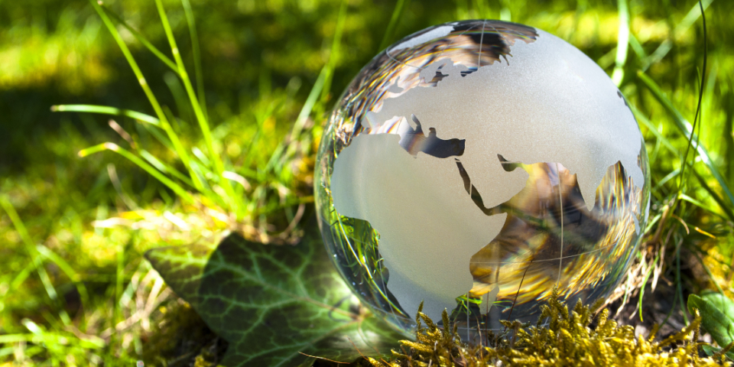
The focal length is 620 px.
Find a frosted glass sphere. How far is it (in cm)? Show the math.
Pixel: (482, 176)
Edges: (316, 199), (647, 157)
Apparent size = √((647 - 316)² + (199 - 157)²) = 334 px
Real size ≈ 8.0 cm
Distance from the camera = focal length × real size / apparent size = 620 × 8.0 / 334 = 14.9 cm
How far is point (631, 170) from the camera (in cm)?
15.1
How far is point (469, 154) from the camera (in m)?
0.142
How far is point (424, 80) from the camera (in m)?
0.152
